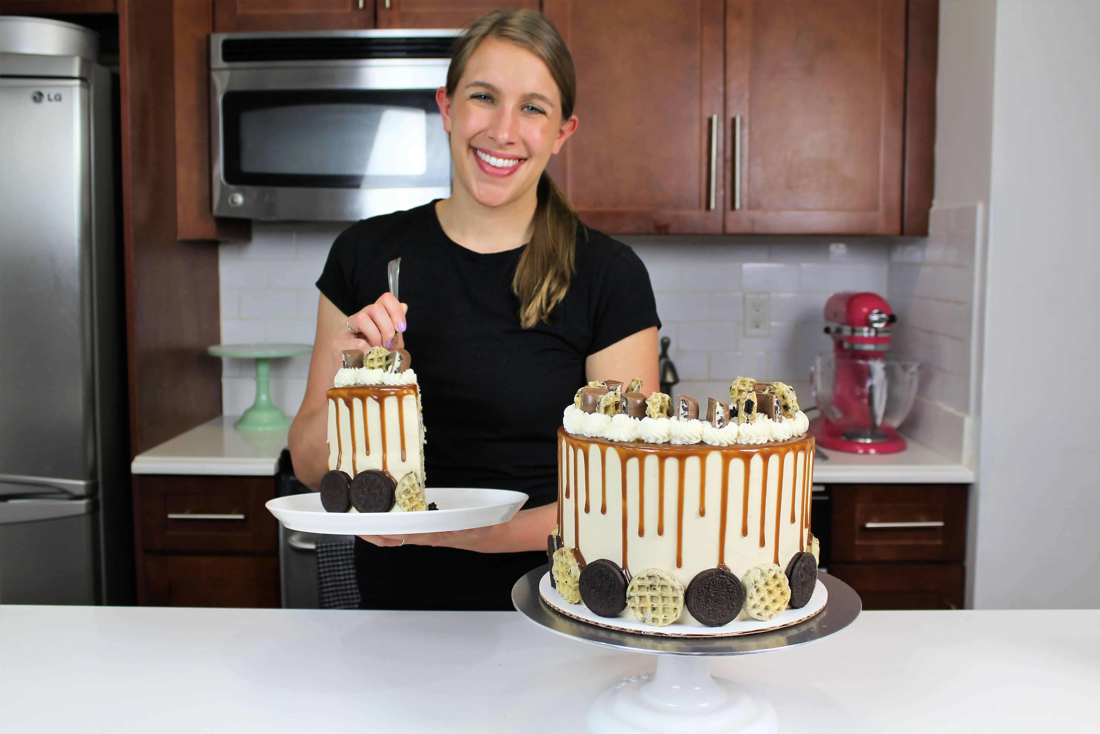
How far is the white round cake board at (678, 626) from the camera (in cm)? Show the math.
Edges: (542, 597), (826, 606)
Physical span ≈ 26.9 cm
Apparent span = sqrt((826 - 542)^2 + (606 - 597)^2) = 284 px
Focal length ≈ 970 px
Distance = focal length * physical span / apparent span = 970 * 26.9 / 284 = 91.9 cm
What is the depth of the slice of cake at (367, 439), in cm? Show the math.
Edges: (373, 347), (377, 512)
Physical span ≈ 20.3 cm
Apparent span = sqrt((377 - 373)^2 + (512 - 347)^2) = 165 px
Distance = focal length * physical span / apparent span = 970 * 20.3 / 165 = 119.3 cm
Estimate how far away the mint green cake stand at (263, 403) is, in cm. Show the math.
Edges: (208, 351), (311, 351)
Physical span ≈ 29.3 cm
Apparent span = 311 - 208 = 103 px
Distance = focal length * physical span / apparent span = 970 * 29.3 / 103 = 275.9 cm
